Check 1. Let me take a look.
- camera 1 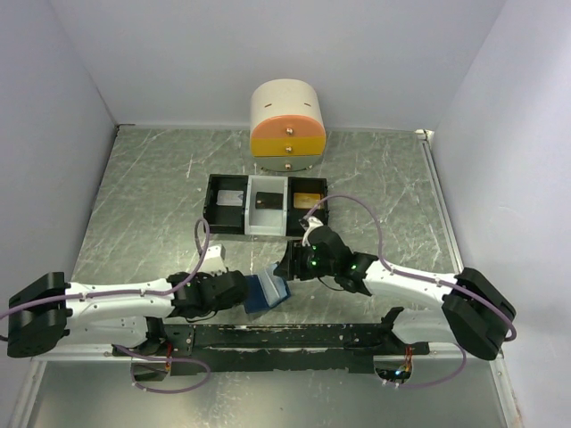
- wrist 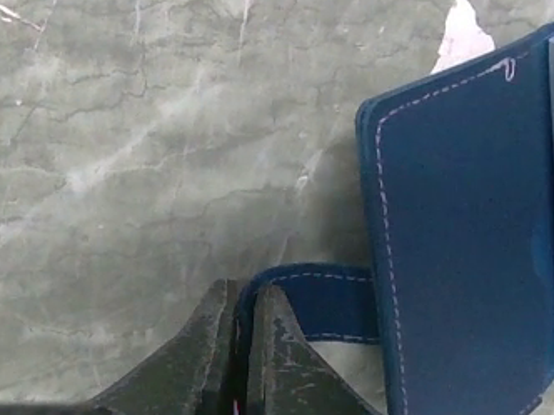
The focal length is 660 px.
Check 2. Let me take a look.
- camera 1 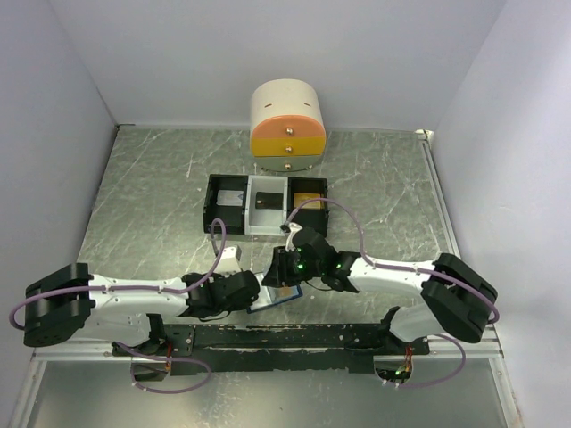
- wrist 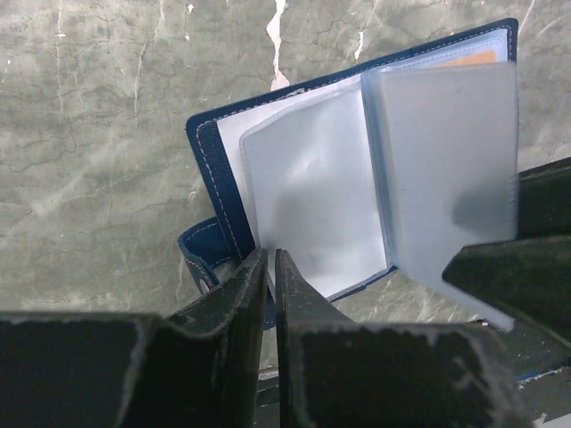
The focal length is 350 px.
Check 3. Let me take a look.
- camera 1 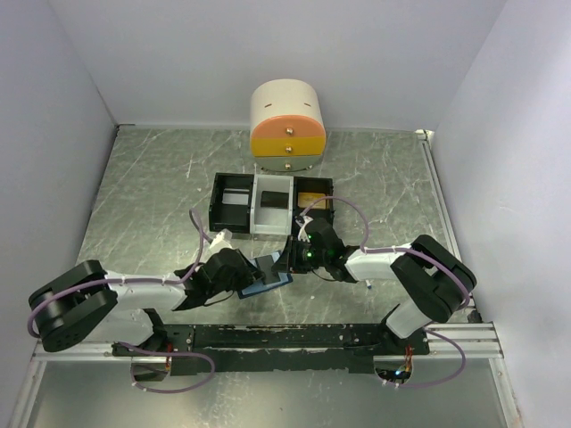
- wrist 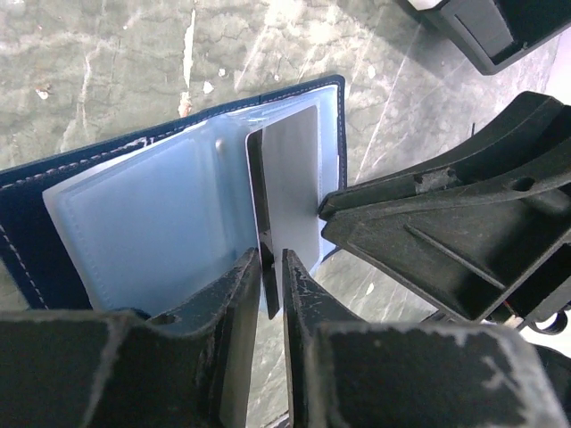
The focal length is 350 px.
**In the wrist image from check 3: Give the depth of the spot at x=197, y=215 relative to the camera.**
~5.4 inches

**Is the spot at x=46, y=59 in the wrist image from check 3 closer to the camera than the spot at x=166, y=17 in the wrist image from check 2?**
yep

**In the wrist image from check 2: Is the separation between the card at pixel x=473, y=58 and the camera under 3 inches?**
nope

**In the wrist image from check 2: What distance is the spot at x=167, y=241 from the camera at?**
~5.6 inches

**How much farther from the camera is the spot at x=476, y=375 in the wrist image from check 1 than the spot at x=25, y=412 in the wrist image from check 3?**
5.0 inches

